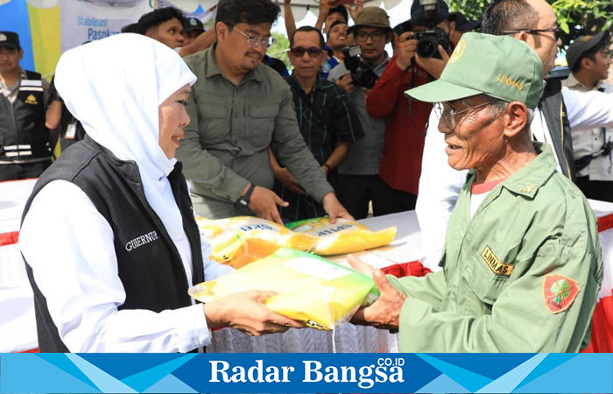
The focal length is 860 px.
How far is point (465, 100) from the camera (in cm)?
167.4
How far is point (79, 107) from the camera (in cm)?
164.6
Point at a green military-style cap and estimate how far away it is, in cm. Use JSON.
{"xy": [487, 71], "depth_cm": 163.3}
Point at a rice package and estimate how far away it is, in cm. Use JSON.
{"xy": [298, 288], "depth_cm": 171.8}
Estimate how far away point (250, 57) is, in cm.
269.8
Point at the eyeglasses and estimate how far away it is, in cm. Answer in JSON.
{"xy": [536, 31], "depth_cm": 215.8}
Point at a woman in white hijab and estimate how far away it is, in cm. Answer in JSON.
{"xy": [124, 215], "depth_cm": 162.0}
